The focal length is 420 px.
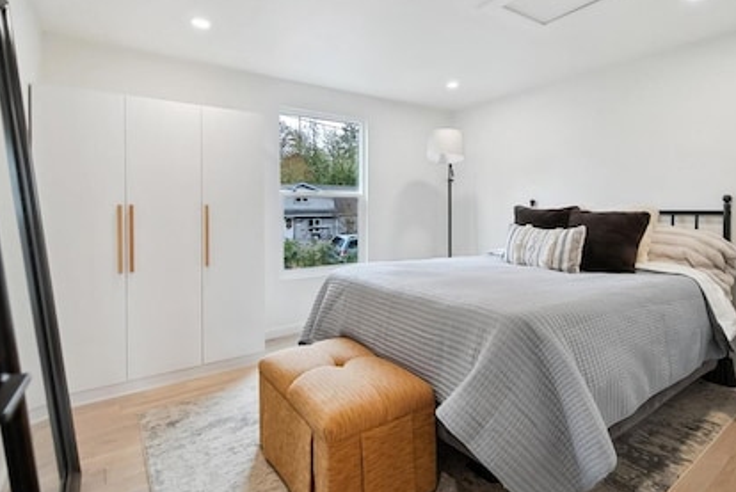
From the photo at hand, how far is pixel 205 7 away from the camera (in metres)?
2.53

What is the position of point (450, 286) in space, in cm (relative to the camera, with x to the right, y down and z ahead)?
(44, 20, 212)

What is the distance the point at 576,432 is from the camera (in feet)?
4.57

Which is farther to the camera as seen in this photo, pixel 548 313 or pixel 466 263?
pixel 466 263

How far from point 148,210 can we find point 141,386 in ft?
3.69

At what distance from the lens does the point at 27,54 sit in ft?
8.35

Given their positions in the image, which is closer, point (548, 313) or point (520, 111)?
point (548, 313)

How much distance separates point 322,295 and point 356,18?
172 centimetres

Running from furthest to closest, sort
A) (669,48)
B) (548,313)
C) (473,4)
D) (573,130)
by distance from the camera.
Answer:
(573,130)
(669,48)
(473,4)
(548,313)

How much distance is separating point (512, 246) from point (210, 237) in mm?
2157

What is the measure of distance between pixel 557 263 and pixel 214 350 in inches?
95.3

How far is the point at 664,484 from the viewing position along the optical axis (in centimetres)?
166

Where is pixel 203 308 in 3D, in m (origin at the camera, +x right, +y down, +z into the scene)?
(-1.08, 0.41, 3.10)

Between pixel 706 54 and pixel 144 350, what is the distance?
424cm

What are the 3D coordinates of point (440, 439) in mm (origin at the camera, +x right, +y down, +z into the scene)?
(359, 891, 1971)

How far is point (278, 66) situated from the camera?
346 cm

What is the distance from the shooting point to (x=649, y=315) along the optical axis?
188 centimetres

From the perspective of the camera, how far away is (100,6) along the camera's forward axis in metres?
2.58

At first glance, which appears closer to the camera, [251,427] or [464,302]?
[464,302]

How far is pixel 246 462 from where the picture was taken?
81.2 inches

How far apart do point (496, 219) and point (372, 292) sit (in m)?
2.53

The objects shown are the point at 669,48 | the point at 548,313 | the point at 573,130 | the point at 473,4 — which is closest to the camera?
the point at 548,313

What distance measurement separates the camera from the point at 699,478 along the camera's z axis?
1.67 m
